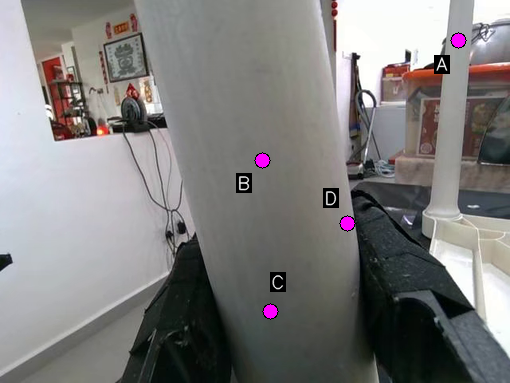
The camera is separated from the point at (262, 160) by 5.5 cm.
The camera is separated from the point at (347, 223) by 6.1 cm.
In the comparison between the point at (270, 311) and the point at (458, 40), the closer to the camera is the point at (270, 311).
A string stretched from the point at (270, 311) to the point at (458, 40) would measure 51.5 cm.
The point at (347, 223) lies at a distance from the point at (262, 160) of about 2.1 cm.
